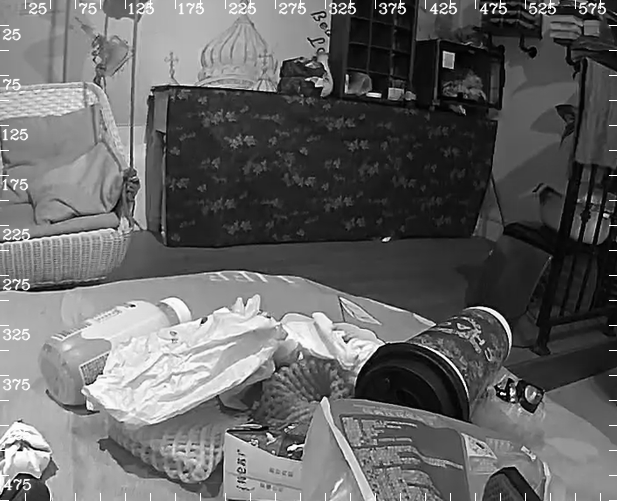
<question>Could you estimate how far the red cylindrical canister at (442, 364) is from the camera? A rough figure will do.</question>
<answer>around 35 cm</answer>
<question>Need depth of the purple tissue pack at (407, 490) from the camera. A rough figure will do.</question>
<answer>around 23 cm</answer>
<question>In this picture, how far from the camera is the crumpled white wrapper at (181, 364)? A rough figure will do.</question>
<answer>around 33 cm</answer>
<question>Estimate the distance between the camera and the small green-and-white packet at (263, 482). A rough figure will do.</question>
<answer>around 29 cm</answer>
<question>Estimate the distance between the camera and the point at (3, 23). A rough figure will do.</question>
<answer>around 214 cm</answer>
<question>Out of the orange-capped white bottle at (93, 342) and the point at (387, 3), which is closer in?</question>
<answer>the orange-capped white bottle at (93, 342)</answer>
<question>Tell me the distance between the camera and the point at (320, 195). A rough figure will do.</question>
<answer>around 266 cm</answer>
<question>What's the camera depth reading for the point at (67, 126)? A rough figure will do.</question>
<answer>around 172 cm</answer>
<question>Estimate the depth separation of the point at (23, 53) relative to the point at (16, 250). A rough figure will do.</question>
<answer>around 95 cm</answer>
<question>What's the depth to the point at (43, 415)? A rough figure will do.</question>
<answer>around 35 cm</answer>
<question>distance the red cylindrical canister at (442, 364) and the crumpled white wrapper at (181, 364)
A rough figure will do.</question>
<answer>around 17 cm</answer>
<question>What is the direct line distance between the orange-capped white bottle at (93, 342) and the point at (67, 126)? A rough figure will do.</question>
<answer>around 159 cm</answer>
